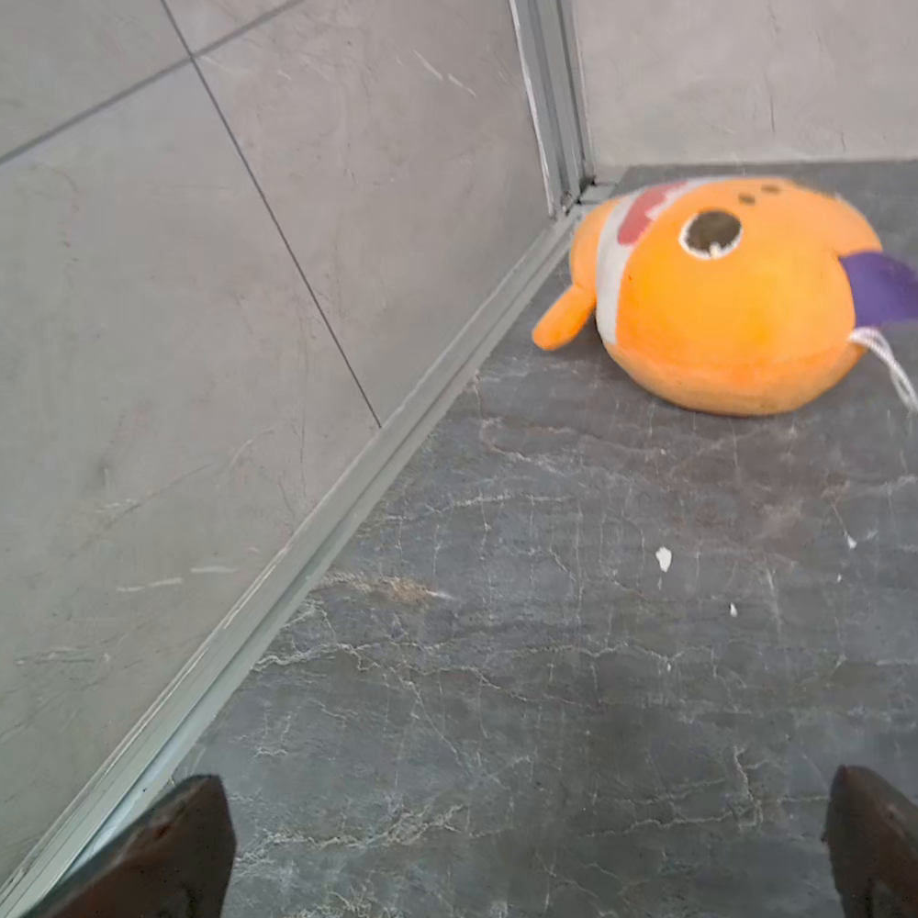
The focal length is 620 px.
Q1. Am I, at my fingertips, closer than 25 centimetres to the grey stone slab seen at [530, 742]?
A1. yep

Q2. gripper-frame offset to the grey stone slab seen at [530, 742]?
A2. right: 0.2 centimetres, down: 9.3 centimetres, forward: 9.2 centimetres

